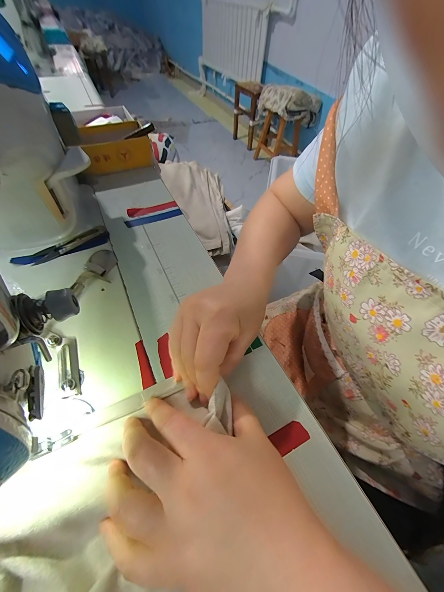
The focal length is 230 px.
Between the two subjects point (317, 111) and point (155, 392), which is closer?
point (155, 392)

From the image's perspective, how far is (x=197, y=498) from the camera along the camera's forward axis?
139mm

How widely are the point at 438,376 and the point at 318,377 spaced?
0.629 ft

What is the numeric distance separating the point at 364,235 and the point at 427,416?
0.161 m

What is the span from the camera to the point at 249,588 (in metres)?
0.122

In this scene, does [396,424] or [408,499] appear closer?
[396,424]

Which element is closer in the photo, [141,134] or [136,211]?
[136,211]

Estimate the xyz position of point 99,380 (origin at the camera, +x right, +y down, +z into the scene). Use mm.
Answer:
(-119, 83, 229)

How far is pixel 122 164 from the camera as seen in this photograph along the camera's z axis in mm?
438

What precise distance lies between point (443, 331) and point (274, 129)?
257.6 centimetres

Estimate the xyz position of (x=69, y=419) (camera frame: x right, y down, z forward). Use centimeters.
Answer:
(-13.2, 10.6, 20.3)

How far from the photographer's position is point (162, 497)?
143mm

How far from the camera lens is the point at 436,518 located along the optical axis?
0.265m

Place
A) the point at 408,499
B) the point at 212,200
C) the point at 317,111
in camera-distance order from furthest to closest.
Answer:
the point at 317,111 > the point at 212,200 > the point at 408,499

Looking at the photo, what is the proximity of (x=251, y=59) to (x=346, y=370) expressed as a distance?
8.609ft

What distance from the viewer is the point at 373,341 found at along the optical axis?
0.730 feet

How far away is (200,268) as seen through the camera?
1.033 ft

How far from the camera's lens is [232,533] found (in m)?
0.130

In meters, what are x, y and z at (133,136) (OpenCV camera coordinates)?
(-0.157, -0.284, 0.418)

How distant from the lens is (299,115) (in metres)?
1.635

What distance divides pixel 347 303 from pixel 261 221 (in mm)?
158

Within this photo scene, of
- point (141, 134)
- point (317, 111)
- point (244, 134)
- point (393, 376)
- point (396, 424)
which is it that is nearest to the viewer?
point (393, 376)

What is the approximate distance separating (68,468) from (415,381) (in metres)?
0.289
